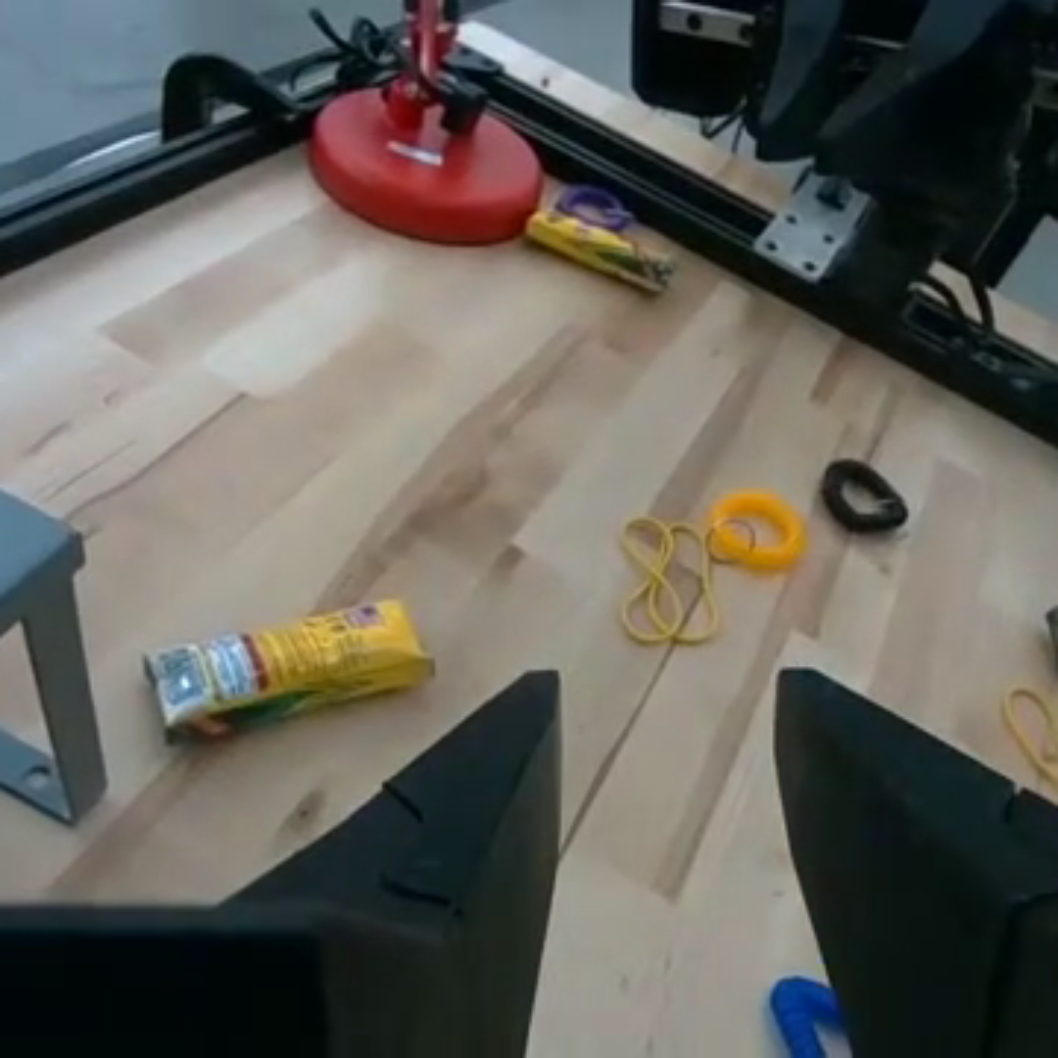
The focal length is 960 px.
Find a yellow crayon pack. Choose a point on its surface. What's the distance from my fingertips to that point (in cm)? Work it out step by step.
Where the fingertips would meet: pixel (678, 705), depth ≈ 11.0 cm
Yellow crayon pack: pixel (251, 677), depth ≈ 32.4 cm
Forward = object depth − fingertip depth = 32.4 − 11.0 = 21.4 cm
Right of the fingertips ≈ -12.6 cm
Down from the fingertips ≈ 2.8 cm
Distance = √(forward² + right² + down²) = √(21.4² + (-12.6)² + 2.8²) = 25.0 cm
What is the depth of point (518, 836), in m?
0.074
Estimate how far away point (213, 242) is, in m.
0.512
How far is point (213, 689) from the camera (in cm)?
31.7
